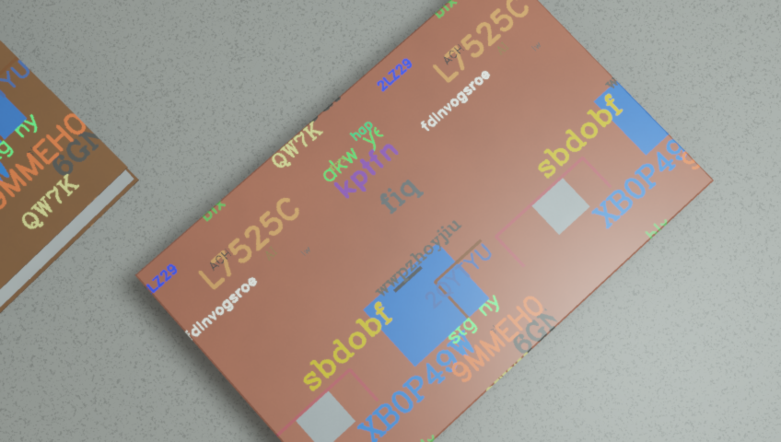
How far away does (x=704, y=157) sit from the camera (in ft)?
2.12

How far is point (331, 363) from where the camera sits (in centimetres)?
60.2

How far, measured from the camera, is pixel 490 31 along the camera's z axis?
2.071 feet

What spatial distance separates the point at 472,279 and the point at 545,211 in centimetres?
4.8

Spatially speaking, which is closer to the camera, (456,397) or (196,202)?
(456,397)

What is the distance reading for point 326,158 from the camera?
0.62 meters

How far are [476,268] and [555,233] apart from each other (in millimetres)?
41

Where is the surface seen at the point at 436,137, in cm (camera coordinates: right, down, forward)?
(2.2, -4.0, 62.1)

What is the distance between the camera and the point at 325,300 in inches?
23.91

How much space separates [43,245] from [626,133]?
281 mm

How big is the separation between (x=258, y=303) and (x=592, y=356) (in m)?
0.16

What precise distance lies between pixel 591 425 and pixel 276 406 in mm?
151

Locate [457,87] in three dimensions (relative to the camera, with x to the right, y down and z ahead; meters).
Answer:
(0.032, -0.065, 0.626)

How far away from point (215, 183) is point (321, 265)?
7.5cm

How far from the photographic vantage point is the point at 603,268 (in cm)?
61.0

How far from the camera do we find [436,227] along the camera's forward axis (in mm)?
613

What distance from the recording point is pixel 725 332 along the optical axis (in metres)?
0.63

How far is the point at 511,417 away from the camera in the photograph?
62.3cm

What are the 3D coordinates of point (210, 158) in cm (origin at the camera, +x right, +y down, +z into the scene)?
(-9.0, -3.1, 64.6)
